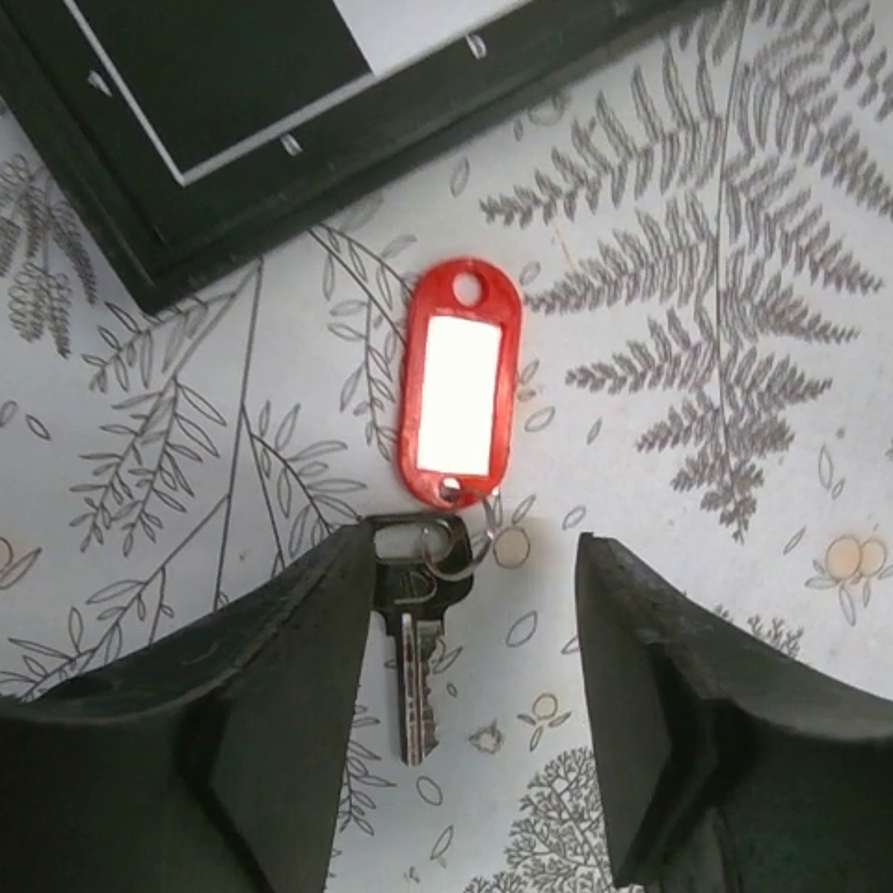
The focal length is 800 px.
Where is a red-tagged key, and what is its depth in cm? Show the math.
Pixel: (464, 317)
Endpoints: (448, 509), (470, 259)
Size in the image = √((470 - 448)² + (509 - 259)²) = 251 px
Physical size ≈ 4.9 cm
Distance = focal length · physical size / size in the image = 800 · 4.9 / 251 = 15.6 cm
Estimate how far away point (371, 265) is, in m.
0.153
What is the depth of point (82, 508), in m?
0.145
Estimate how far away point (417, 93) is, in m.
0.131
